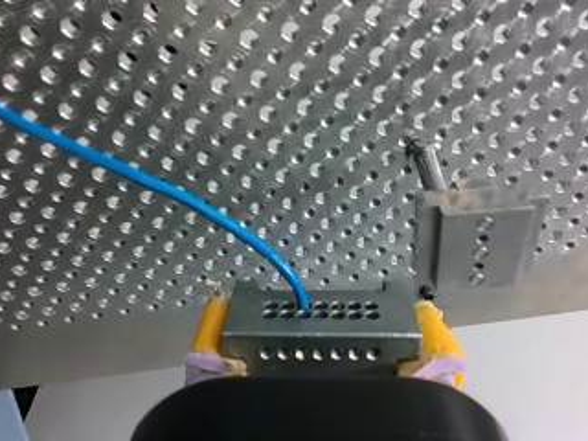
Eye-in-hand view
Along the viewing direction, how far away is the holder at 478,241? Seen from the camera, the holder at 478,241 lies at a depth of 7.8 inches.
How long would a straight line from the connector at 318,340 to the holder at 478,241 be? The distance from the connector at 318,340 to the holder at 478,241 is 4.2 inches.
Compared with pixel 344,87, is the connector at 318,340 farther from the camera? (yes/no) No.
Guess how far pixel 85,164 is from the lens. The depth of pixel 85,164 is 12.3 inches.
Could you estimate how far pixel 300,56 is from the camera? The distance from the camera to pixel 300,56 is 10.8 inches.
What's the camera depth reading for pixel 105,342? The distance between the camera and pixel 105,342 comes out to 16.1 inches.
